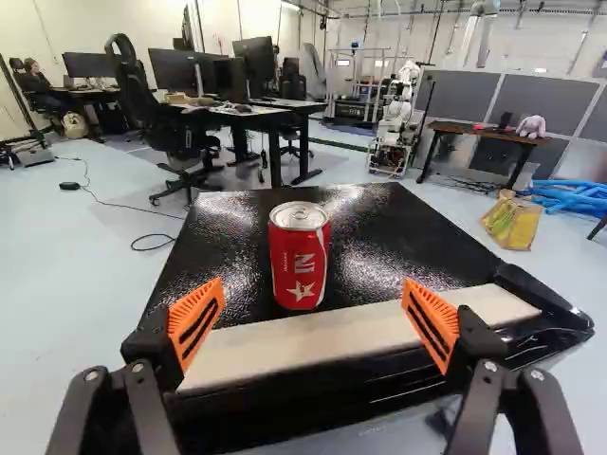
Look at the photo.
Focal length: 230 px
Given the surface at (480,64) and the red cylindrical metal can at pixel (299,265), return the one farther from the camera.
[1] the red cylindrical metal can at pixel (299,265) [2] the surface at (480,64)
2

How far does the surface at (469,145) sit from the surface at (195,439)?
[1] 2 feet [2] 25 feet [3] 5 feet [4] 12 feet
4

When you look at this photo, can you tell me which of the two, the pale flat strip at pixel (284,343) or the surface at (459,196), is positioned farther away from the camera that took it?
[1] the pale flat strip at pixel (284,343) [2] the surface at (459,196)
2

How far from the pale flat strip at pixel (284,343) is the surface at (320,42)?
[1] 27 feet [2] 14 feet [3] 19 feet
1

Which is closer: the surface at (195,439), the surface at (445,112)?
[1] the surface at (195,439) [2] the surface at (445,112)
1

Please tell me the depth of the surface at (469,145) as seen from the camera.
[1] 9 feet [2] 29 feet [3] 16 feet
1

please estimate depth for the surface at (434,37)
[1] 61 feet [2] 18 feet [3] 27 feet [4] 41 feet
2

